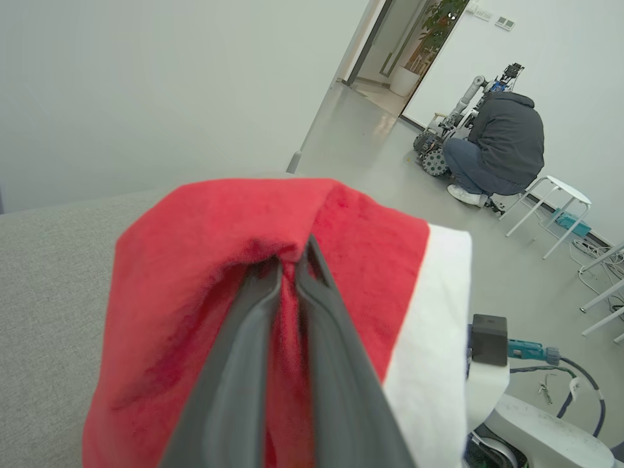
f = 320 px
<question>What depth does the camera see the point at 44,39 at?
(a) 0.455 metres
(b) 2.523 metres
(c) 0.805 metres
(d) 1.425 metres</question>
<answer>a</answer>
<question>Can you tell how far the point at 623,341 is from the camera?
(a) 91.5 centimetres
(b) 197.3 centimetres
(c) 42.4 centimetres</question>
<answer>b</answer>
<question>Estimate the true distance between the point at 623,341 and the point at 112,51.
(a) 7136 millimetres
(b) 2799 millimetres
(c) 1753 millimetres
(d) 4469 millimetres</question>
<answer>b</answer>
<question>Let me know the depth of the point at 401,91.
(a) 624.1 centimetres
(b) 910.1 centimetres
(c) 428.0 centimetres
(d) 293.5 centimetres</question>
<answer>c</answer>
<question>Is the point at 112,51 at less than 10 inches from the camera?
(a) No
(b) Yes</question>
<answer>a</answer>
